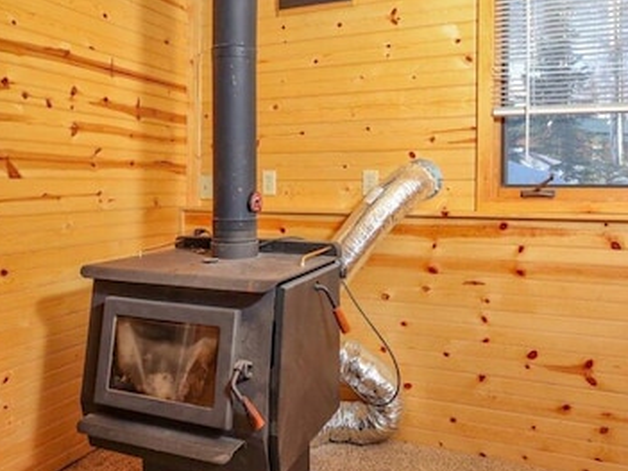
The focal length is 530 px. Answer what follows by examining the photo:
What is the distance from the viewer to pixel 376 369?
7.19ft

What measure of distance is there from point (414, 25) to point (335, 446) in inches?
71.6

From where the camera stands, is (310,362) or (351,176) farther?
(351,176)

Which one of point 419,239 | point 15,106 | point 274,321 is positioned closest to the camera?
point 274,321

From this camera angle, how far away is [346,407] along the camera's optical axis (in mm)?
2321

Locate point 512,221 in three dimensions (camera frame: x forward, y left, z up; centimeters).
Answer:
(209, -79, 6)

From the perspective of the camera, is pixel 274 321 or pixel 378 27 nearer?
pixel 274 321

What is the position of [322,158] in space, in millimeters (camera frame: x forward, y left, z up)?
(2408, -42, 358)

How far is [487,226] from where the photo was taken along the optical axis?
2125 millimetres

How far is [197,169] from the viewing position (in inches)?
108

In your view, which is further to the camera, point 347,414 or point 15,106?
point 347,414

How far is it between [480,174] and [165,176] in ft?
4.93

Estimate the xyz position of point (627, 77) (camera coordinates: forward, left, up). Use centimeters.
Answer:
(194, -118, 60)

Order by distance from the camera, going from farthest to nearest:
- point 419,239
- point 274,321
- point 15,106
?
1. point 419,239
2. point 15,106
3. point 274,321

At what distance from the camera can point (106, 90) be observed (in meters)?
2.24

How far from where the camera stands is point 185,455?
145 centimetres

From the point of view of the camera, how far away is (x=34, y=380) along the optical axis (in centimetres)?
202

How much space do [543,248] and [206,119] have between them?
1.73 metres

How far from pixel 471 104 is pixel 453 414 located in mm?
1290

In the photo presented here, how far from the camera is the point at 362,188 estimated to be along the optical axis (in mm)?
2340

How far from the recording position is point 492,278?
2.14 meters

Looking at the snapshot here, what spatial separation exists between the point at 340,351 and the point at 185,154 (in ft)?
4.35

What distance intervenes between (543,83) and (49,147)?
1937 millimetres
